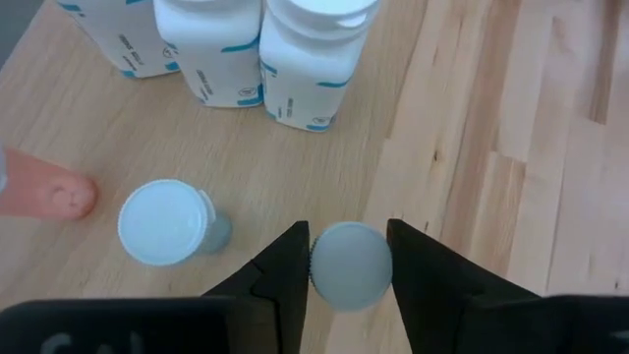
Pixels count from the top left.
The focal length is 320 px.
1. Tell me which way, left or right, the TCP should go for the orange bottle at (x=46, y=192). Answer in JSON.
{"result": "left"}
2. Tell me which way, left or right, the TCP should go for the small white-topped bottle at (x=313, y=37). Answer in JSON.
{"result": "left"}
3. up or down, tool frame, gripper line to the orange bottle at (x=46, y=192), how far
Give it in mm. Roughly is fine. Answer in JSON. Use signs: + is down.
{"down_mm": -9}
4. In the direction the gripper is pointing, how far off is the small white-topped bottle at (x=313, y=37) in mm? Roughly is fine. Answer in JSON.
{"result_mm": 16}
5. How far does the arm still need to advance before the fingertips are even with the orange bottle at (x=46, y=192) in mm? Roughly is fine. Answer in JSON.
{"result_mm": 17}
